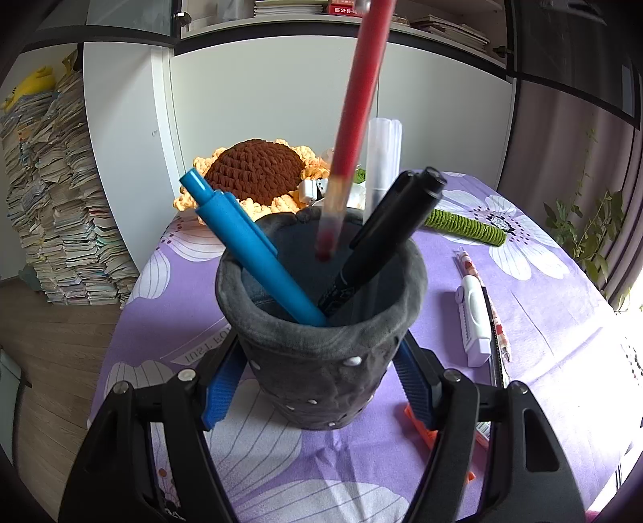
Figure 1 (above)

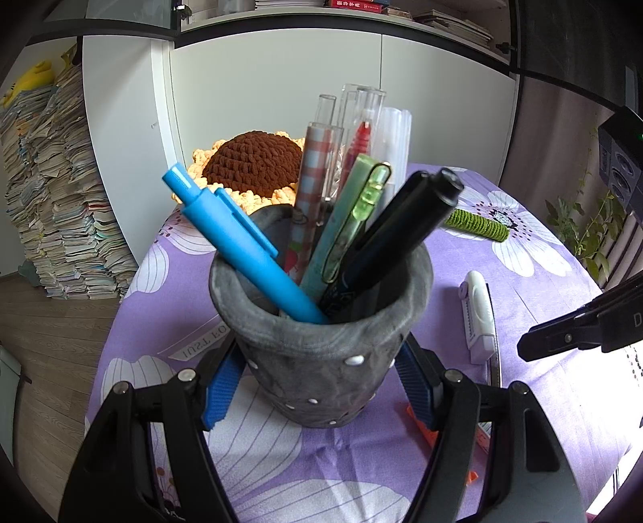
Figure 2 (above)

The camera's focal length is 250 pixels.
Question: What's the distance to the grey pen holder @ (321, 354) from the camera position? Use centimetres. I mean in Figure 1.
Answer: It's 5.7cm away.

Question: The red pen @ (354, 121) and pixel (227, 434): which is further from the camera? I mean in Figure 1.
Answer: Pixel (227, 434) is more distant.

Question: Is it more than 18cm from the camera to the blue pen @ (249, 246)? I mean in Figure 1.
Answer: No

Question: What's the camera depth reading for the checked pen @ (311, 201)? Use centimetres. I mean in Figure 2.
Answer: Roughly 7.9cm.

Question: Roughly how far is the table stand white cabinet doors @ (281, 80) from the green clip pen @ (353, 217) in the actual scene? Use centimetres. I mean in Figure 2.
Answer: I get 57.8cm.

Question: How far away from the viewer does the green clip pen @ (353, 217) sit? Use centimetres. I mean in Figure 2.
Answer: Looks like 7.3cm.

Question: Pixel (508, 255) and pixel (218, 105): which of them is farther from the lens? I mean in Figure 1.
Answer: That's pixel (218, 105).

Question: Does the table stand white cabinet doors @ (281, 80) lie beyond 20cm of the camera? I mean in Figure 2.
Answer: Yes

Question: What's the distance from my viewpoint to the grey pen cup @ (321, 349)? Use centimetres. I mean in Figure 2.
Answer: That's 5.2cm.

